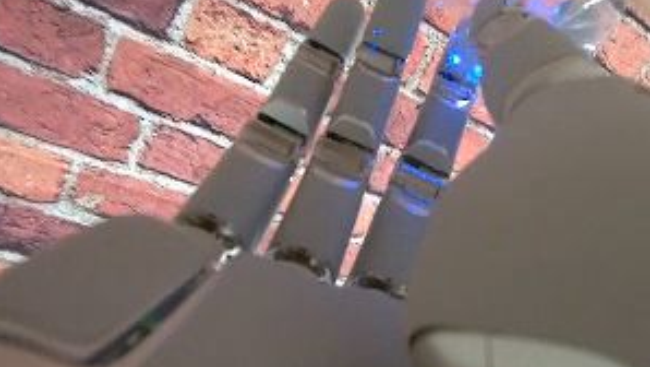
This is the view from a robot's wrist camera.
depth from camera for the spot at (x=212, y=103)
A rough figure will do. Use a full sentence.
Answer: The camera is separated from the spot at (x=212, y=103) by 53 centimeters.
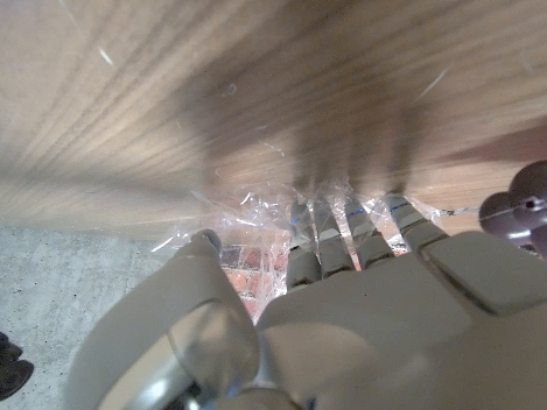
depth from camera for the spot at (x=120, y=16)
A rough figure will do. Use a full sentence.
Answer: The camera is separated from the spot at (x=120, y=16) by 7 centimeters.
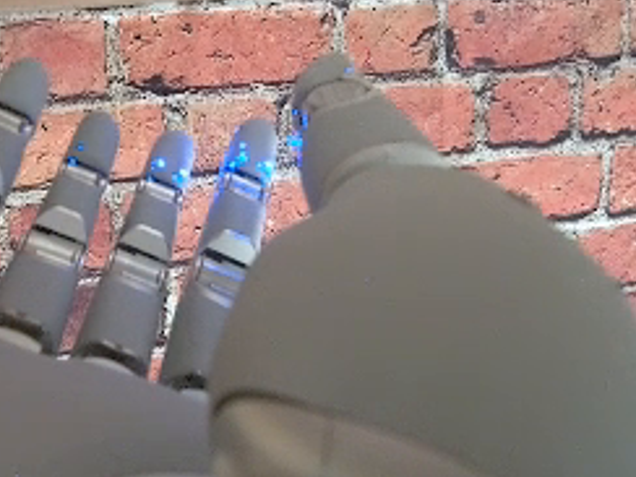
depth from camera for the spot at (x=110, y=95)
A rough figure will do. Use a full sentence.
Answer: The camera is separated from the spot at (x=110, y=95) by 45 centimeters.
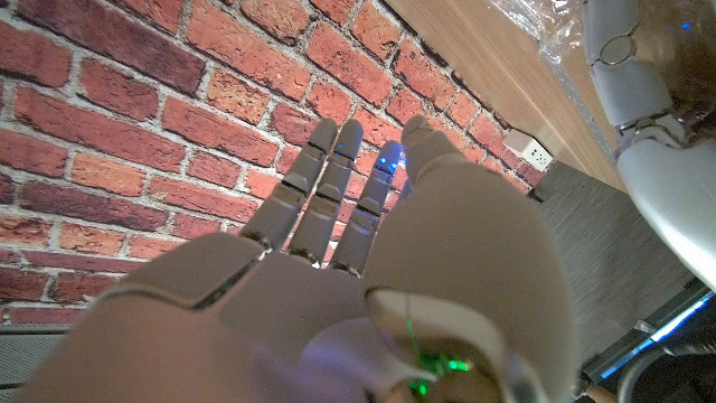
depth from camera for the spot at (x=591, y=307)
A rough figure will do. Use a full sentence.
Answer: The camera is separated from the spot at (x=591, y=307) by 141 centimeters.
